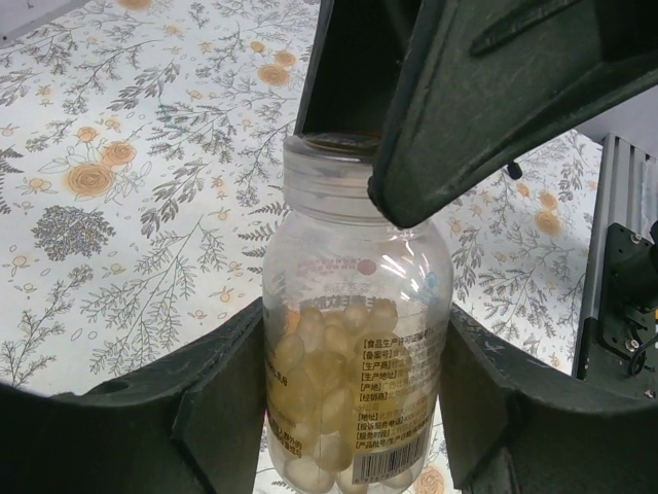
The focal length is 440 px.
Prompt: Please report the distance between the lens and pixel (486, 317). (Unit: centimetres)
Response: 46.4 centimetres

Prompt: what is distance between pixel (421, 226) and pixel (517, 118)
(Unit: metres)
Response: 0.032 metres

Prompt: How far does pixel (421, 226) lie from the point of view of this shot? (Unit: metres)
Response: 0.105 metres

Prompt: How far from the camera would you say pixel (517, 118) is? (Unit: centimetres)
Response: 8.7 centimetres

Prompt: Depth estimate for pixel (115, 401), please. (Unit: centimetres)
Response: 5.9 centimetres

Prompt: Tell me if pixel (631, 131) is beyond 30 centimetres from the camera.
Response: Yes

